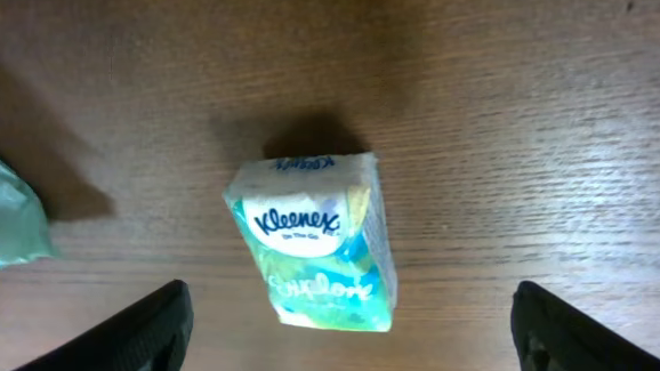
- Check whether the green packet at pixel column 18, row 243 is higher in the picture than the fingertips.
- Yes.
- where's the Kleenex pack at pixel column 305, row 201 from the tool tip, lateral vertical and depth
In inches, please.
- To get to the Kleenex pack at pixel column 305, row 201: 0.5 inches left, 0.6 inches up and 1.0 inches forward.
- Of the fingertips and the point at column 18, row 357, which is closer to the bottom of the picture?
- The point at column 18, row 357 is closer to the bottom edge than the fingertips.
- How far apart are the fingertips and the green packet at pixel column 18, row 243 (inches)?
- It measures 6.9 inches.
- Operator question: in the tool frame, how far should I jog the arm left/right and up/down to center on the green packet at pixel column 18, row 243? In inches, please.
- In the gripper frame, pointing the fingers straight at the green packet at pixel column 18, row 243 calls for a shift of 6.1 inches left and 1.4 inches down.
